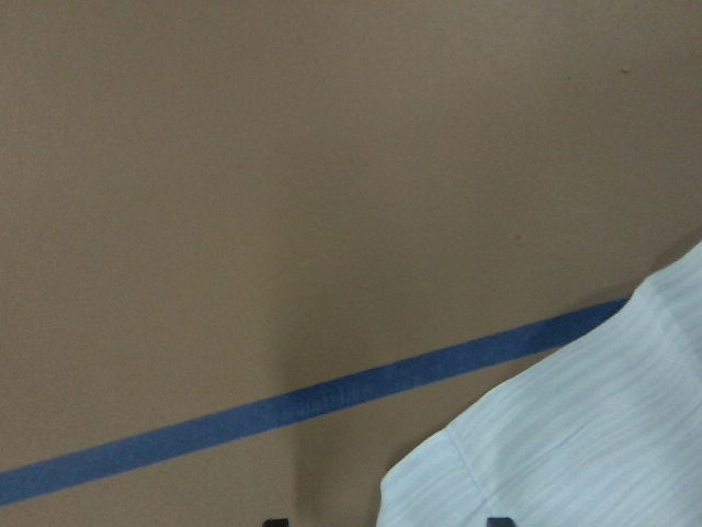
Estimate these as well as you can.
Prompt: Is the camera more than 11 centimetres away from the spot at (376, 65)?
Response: yes

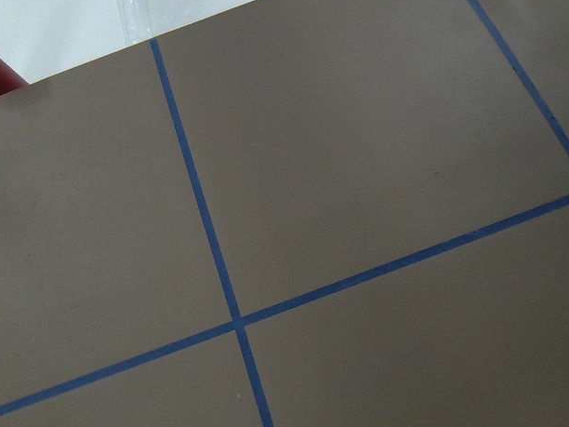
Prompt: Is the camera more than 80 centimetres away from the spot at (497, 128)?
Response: no

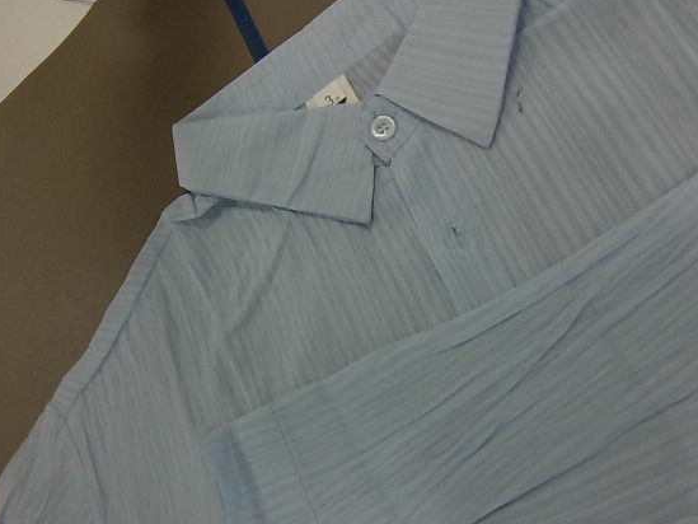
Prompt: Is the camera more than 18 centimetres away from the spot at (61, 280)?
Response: yes

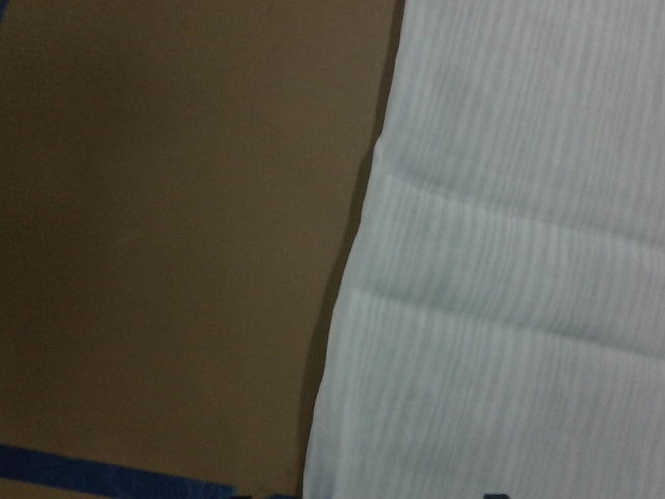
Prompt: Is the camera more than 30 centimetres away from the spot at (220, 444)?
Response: no

